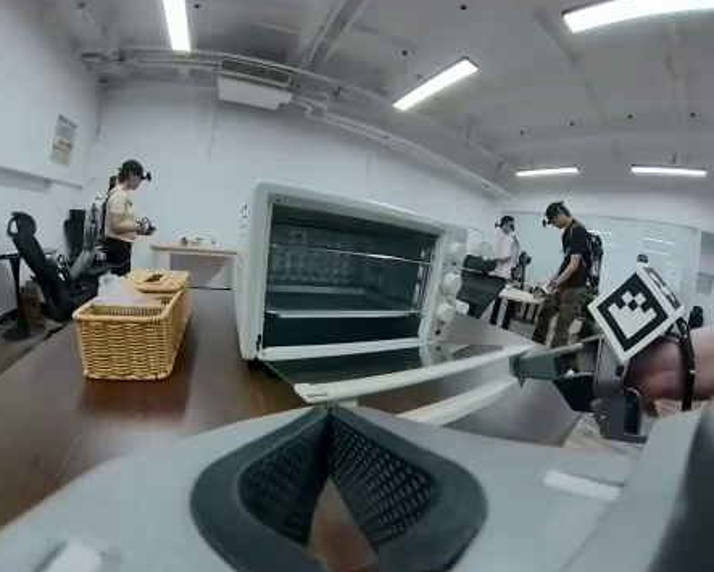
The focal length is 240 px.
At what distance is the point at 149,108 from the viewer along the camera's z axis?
2.249 m

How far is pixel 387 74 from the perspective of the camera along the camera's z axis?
3021mm

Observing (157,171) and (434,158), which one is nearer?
(157,171)

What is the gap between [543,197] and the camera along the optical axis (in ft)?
15.803

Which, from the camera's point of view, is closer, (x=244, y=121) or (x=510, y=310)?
(x=510, y=310)

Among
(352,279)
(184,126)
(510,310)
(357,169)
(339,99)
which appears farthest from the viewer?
(357,169)

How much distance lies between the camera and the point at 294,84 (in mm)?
2755

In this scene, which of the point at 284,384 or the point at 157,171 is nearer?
the point at 284,384

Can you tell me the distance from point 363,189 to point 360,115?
1.232 meters

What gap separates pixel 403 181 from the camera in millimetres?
4446

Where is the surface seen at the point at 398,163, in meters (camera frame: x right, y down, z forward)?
(0.815, -2.289, 4.319)

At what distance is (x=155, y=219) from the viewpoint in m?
2.686

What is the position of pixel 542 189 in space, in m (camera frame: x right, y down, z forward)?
(4.328, -2.225, 4.846)

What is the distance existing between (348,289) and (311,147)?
3.711 metres

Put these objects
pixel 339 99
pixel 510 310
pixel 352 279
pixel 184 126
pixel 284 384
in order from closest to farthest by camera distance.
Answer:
pixel 284 384 → pixel 352 279 → pixel 510 310 → pixel 184 126 → pixel 339 99

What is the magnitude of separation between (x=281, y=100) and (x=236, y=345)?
364.9 centimetres

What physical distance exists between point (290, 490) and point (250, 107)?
13.994ft

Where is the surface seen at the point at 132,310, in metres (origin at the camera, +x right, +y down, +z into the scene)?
(-0.323, 0.034, 0.268)

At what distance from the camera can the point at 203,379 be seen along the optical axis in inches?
11.21

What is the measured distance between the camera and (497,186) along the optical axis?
5152 mm

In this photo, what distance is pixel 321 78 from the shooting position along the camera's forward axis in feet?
8.028

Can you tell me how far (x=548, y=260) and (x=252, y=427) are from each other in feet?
19.906

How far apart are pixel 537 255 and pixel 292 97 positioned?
5.479 m
